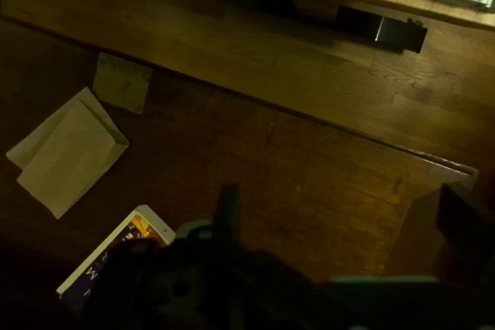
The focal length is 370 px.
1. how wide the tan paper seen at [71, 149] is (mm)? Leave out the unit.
115
